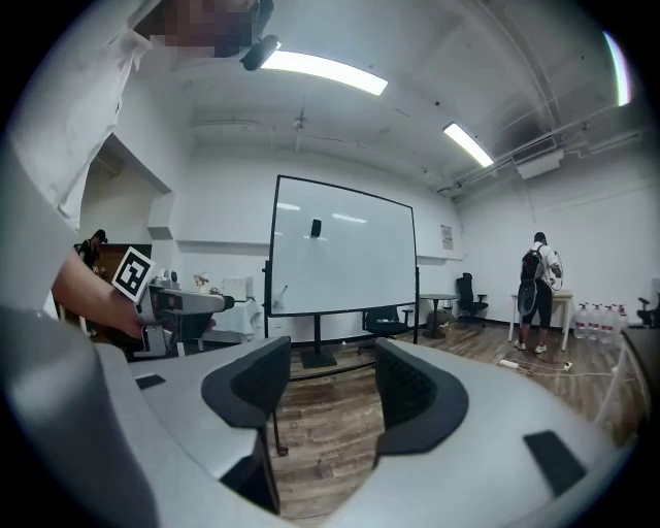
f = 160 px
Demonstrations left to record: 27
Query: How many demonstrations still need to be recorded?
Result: There are 27 demonstrations left to record.
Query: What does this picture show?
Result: It shows a wide-angle view past two grey and black gripper fingers into a bright room with a whiteboard, office chairs and a few people.
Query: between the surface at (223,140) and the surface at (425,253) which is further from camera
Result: The surface at (425,253).
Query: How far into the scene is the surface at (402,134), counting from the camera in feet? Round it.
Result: 7ft.
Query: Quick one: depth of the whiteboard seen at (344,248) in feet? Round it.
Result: 4ft.
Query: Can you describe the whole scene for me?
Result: This is a fisheye view of a white-walled room with a wood-look floor, a whiteboard on a black stand in the middle, and long ceiling lights. On the left, someone in a white top holds a device with a black-and-white square marker on it, while on the right a person with a backpack stands at a table near some large clear bottles. Two grey gripper fingers with black curved tips fill the foreground.
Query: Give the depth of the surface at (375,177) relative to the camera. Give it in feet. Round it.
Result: 9ft.
